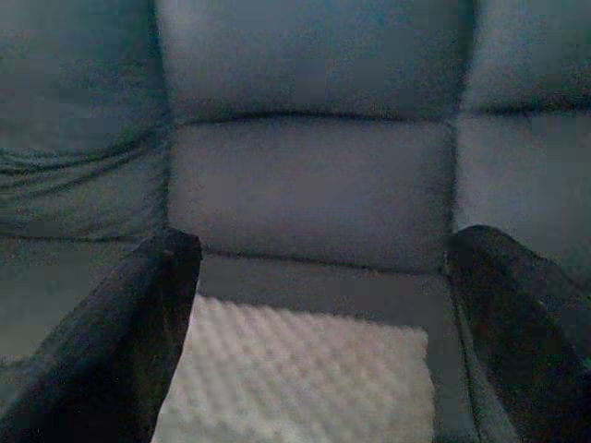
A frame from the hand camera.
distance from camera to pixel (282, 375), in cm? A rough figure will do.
About 38cm from the camera.
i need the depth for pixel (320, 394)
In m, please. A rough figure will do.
About 0.36m from the camera.
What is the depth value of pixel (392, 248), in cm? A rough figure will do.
60cm.
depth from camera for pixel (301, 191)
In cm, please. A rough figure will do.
Depth: 62cm.
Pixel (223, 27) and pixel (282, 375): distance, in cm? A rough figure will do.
I'd say 50cm.
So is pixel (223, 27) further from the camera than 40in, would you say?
no
